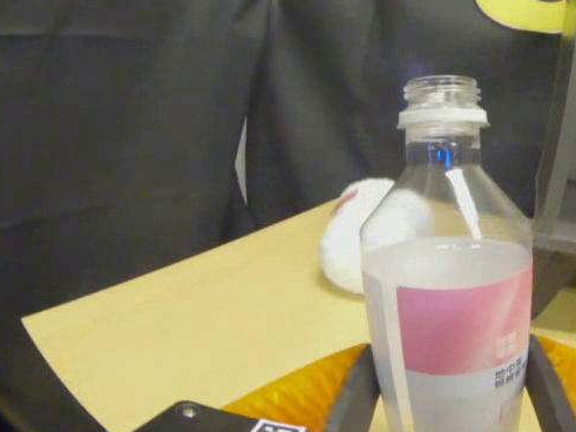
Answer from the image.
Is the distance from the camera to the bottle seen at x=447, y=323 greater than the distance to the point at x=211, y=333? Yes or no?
No.
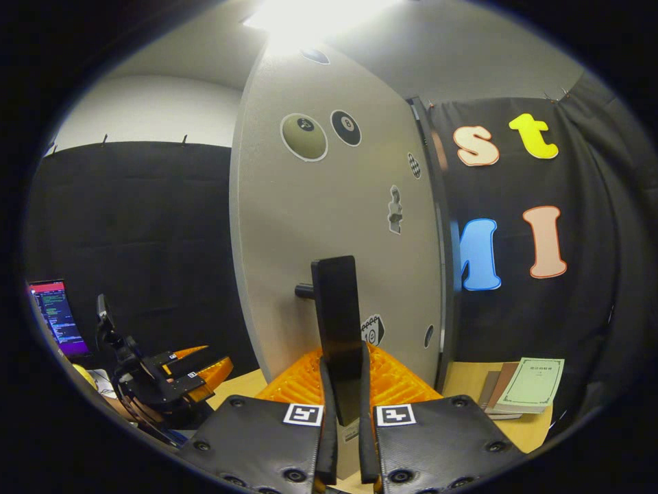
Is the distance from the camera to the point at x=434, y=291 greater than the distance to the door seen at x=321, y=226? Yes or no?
Yes.
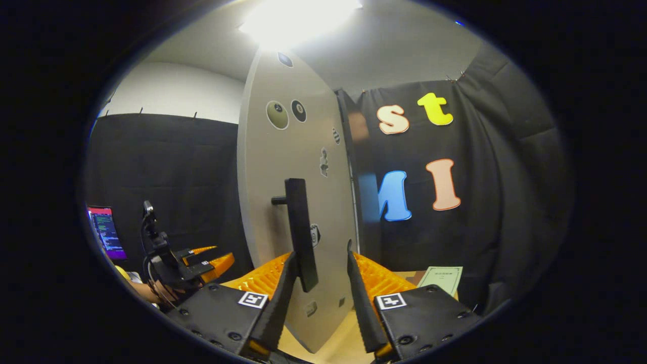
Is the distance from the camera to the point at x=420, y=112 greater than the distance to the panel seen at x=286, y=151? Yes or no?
Yes.
